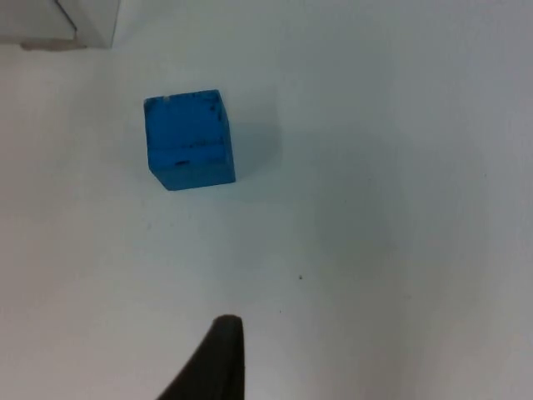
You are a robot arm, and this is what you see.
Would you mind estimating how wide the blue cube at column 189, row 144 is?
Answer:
51mm
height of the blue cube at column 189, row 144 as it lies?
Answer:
53mm
